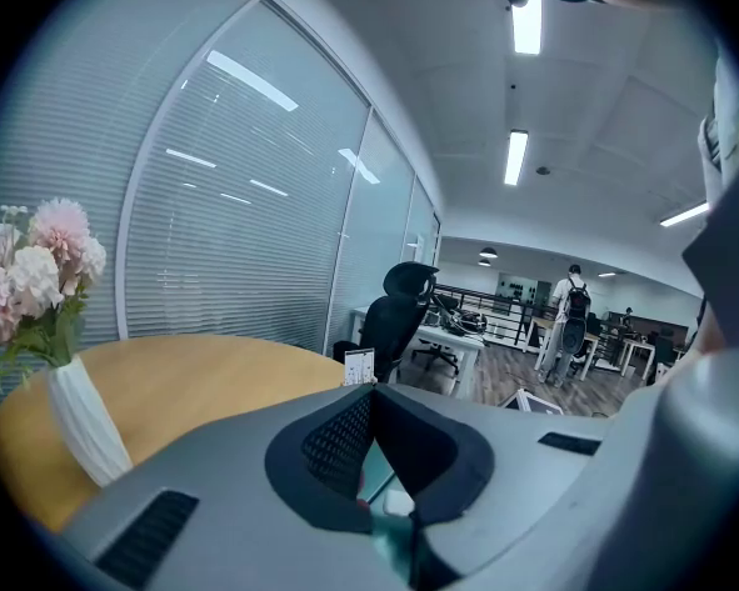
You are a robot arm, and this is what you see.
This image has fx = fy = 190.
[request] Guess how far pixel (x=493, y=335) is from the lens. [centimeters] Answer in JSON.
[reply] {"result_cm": 374.4}
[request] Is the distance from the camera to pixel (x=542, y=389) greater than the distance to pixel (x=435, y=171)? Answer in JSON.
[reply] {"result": false}
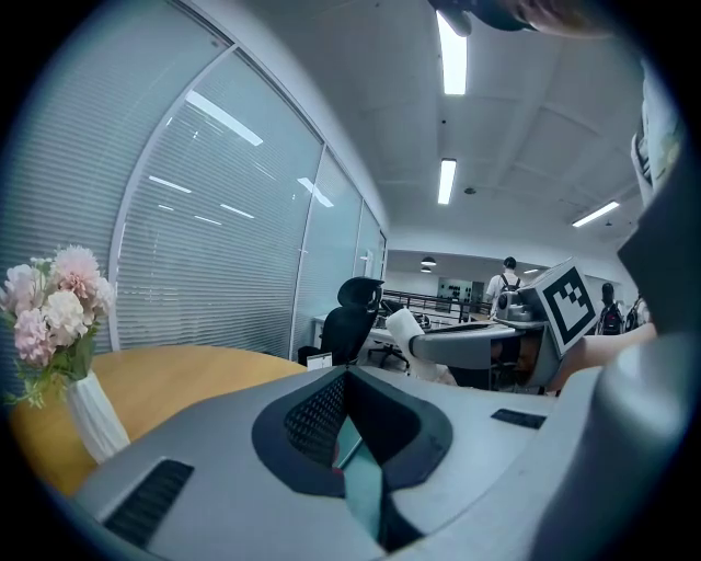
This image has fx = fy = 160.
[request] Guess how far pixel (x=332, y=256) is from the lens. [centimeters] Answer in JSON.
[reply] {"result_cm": 179.7}
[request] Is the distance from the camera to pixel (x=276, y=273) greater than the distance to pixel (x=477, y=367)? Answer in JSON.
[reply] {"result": true}
